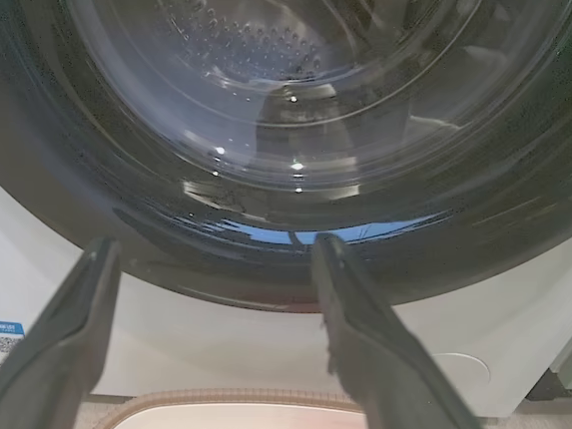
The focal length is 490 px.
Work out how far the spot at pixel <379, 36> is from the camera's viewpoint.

around 13.0 inches

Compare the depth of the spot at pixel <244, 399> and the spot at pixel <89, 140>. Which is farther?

the spot at pixel <244, 399>

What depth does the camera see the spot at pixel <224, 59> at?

around 13.0 inches

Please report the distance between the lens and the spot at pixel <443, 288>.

around 15.0 inches

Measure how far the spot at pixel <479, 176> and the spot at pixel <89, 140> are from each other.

around 10.2 inches

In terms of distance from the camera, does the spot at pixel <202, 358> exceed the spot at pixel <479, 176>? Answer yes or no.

yes

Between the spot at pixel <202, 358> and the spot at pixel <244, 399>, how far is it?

around 3.3 inches

